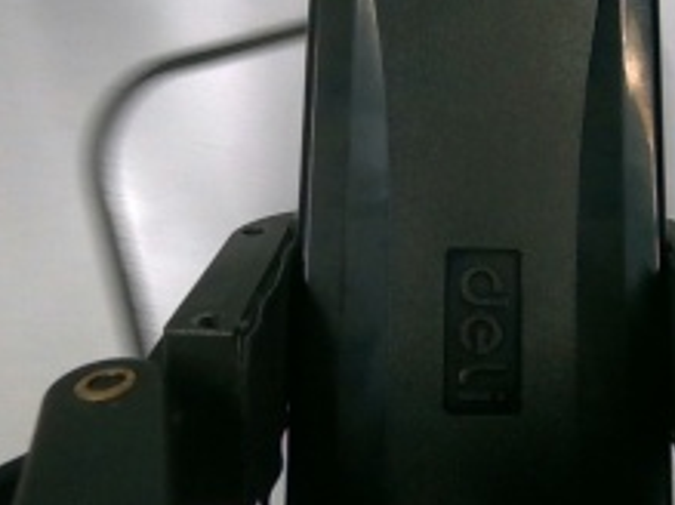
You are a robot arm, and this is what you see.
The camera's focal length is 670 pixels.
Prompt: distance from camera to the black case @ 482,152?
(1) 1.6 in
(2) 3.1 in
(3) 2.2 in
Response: 2

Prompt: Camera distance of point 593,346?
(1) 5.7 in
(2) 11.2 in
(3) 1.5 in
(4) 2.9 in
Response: 4

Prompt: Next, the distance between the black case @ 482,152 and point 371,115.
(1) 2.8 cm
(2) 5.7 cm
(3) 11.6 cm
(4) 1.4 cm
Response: 4

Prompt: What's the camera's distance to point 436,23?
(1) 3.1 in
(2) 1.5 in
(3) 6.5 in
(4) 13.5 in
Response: 1

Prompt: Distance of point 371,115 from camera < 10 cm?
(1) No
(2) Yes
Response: 2

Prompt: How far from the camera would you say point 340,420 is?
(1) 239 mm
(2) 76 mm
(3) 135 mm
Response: 2

